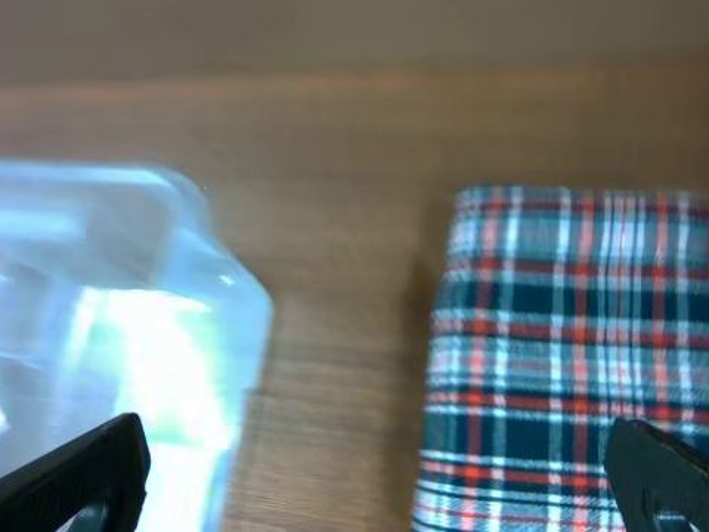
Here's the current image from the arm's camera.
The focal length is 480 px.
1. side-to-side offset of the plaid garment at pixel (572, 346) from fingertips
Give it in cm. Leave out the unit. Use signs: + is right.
+9.6
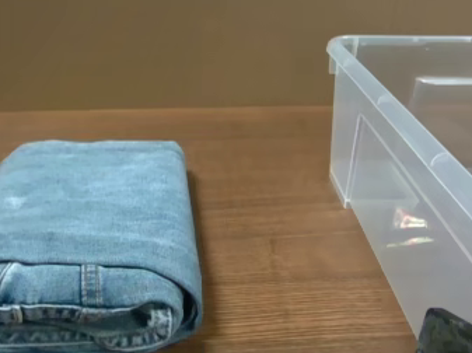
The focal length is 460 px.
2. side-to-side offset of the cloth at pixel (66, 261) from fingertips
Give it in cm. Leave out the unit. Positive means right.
-8.4
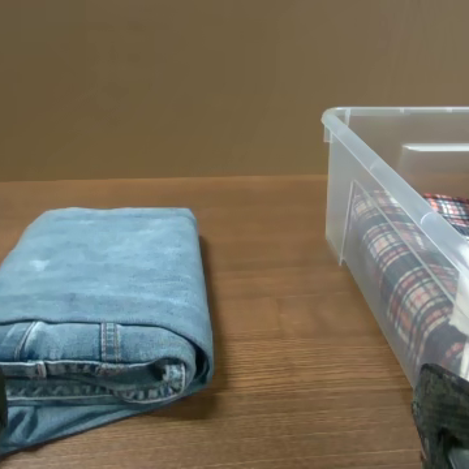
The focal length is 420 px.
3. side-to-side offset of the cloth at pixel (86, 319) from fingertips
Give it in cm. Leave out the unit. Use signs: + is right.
-8.4
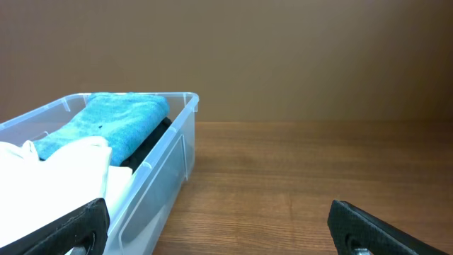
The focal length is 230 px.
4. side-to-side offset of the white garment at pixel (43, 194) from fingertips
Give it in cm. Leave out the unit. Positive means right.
-16.6
